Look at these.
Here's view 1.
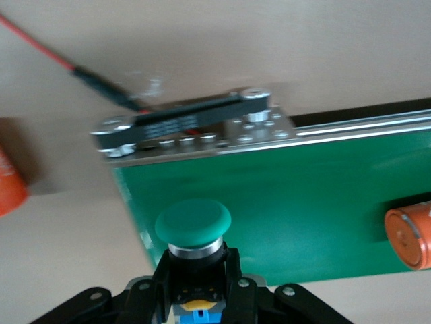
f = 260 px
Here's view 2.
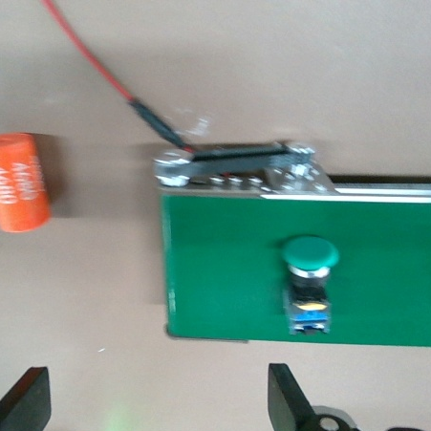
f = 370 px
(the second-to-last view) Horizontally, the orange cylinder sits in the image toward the right.
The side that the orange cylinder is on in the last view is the left.
